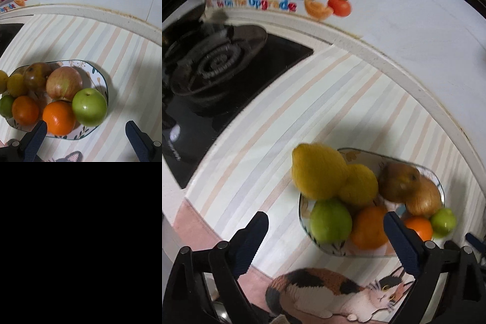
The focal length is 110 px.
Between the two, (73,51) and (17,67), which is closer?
(73,51)

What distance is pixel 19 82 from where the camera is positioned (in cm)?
20.7

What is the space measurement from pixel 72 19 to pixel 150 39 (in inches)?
9.51

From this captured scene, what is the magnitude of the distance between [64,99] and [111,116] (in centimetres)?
10.0

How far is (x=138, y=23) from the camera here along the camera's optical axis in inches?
8.23

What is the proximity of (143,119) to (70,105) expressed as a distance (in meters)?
0.15

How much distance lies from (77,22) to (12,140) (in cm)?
39.8

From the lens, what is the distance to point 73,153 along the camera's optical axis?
18.7 cm

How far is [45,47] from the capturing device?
0.29 metres

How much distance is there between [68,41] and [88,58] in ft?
0.27

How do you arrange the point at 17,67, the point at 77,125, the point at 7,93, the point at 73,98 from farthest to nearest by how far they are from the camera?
the point at 17,67 > the point at 7,93 > the point at 77,125 > the point at 73,98

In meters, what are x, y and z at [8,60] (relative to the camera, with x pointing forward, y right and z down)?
(0.315, -0.262, -0.083)

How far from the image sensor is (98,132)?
192 millimetres

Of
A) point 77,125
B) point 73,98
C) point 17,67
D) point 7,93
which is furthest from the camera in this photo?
point 17,67

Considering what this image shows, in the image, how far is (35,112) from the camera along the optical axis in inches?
7.63

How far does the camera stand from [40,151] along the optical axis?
200 mm

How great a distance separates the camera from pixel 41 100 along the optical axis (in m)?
0.23

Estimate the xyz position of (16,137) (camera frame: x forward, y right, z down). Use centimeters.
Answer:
(22.2, -18.1, 15.1)

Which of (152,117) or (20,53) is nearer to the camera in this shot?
(152,117)

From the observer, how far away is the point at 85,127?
0.595ft

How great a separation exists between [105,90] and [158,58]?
0.560 ft

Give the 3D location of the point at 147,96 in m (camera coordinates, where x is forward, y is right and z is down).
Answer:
(0.194, 0.143, 0.029)

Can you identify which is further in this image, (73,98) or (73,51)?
(73,51)
